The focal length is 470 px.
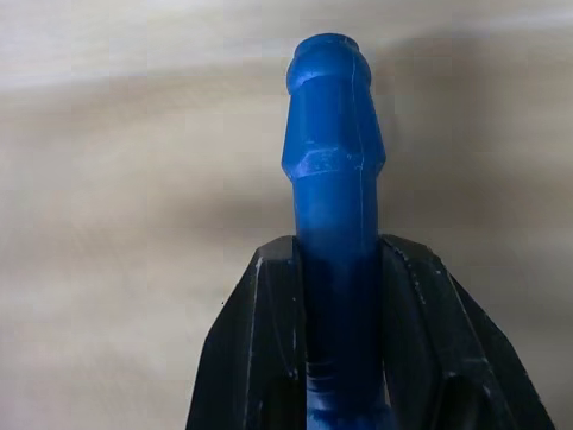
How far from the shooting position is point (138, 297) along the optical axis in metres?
0.131

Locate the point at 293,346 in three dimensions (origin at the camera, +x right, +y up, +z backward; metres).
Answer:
(0.001, -0.019, -0.067)

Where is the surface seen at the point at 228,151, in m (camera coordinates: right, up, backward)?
(-0.016, 0.018, -0.131)

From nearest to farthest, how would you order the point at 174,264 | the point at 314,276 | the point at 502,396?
the point at 502,396
the point at 314,276
the point at 174,264

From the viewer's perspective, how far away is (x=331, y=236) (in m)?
0.088

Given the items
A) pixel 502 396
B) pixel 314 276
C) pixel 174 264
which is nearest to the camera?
pixel 502 396

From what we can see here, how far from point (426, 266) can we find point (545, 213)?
5.1cm

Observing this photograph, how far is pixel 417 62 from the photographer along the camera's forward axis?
12.4 centimetres

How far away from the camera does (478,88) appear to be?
12.0 centimetres

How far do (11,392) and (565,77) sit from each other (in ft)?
0.566

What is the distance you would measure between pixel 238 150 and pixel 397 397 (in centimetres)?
7.8

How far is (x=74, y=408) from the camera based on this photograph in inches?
5.10

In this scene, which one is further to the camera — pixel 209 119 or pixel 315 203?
pixel 209 119

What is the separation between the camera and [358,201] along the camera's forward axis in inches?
3.52

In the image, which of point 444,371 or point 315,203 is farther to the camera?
point 315,203

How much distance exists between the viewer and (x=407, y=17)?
0.418 ft

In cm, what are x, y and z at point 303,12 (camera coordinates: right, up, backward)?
(0.5, 5.9, -13.4)

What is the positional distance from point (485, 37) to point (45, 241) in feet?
0.446

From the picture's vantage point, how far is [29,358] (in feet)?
0.439

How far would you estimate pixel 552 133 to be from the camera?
0.116 meters

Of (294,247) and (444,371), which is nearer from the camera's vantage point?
(444,371)

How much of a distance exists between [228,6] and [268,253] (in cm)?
8.7

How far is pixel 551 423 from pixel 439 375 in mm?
15
